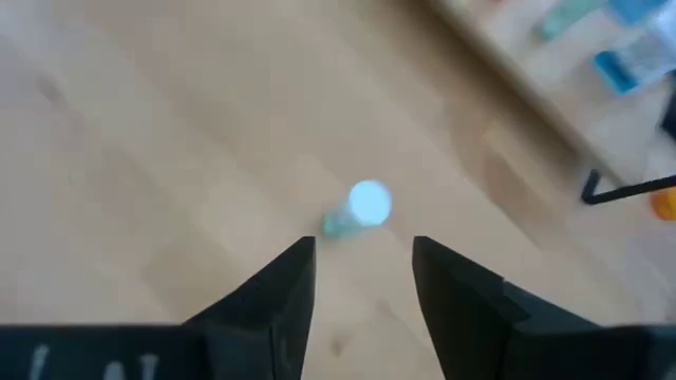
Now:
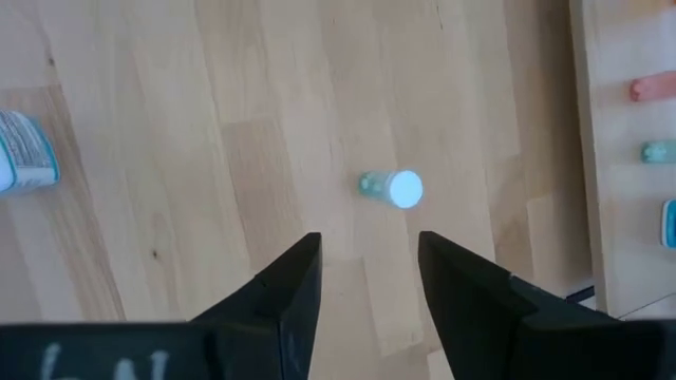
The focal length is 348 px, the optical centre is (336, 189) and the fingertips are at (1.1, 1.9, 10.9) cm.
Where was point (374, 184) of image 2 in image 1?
[337, 220]
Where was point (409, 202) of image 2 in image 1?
[382, 212]
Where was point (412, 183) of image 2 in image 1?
[372, 190]
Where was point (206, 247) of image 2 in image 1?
out of view
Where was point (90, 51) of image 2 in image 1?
out of view
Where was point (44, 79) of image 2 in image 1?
out of view
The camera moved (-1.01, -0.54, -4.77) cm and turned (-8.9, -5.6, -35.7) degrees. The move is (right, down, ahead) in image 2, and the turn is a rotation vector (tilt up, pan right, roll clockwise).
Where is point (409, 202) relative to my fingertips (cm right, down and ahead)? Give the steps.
Match in image 1: (382, 212)
Lens distortion: small
Without the rotation = (382, 212) rotated by (8.9, 5.6, 35.7) degrees = (409, 194)
Disparity in y = 194 − 202 = -8 px, too small to triangulate
Depth ≈ 24.5 cm
Right of the camera = (x − centre x) × depth ÷ focal length = (409 − 336) × 24.5 ÷ 348 = 5.1 cm
Down from the camera = (y − centre y) × depth ÷ focal length = (202 − 189) × 24.5 ÷ 348 = 0.9 cm
Offset = (right, down, depth) − fingertips = (5.1, 0.9, 24.5) − (1.1, 1.9, 10.9) = (4.0, -1.0, 13.6) cm
Would the fingertips close on that exact spot? no
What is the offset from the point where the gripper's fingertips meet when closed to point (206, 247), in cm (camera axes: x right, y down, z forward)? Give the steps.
Match in image 1: out of view, so can't triangulate
Depth ≈ 26.5 cm
Right of the camera = (x − centre x) × depth ÷ focal length = (206 − 336) × 26.5 ÷ 348 = -9.9 cm
Down from the camera = (y − centre y) × depth ÷ focal length = (247 − 189) × 26.5 ÷ 348 = 4.4 cm
Offset = (right, down, depth) − fingertips = (-9.9, 4.4, 26.5) − (1.1, 1.9, 10.9) = (-11.0, 2.5, 15.6) cm
Would the fingertips close on that exact spot? no
